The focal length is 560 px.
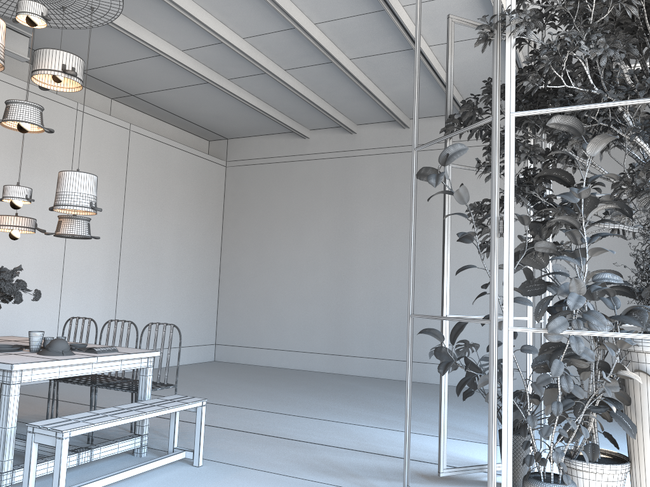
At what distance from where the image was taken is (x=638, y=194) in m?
2.85

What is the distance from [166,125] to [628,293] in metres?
8.65

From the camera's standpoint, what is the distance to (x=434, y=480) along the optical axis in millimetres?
3974

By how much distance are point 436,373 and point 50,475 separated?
20.4 feet

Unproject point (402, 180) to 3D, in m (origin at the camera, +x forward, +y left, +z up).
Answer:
(9.42, -1.29, 1.06)

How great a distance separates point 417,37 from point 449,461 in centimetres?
322

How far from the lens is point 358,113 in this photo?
365 inches

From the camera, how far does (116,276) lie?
855 cm

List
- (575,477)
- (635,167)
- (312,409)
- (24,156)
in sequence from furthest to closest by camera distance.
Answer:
(24,156)
(312,409)
(635,167)
(575,477)

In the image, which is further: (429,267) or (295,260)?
(295,260)

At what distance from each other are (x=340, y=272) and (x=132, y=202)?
3.60 m

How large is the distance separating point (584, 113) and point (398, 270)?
6274mm

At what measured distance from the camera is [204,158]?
10474 millimetres

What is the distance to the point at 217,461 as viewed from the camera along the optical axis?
4231mm

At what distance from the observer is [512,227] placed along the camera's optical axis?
2.90 m

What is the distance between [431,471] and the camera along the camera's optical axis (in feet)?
13.8

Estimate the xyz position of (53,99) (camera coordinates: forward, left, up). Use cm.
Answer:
(759, 366, 195)

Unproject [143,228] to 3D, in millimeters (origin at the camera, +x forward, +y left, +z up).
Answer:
(9052, 2925, 240)

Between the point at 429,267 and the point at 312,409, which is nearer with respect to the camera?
the point at 312,409

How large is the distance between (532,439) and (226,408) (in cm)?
383

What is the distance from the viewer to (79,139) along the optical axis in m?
7.95

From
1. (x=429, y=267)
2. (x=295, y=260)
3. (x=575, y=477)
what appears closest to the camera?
(x=575, y=477)

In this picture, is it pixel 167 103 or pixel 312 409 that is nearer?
pixel 312 409
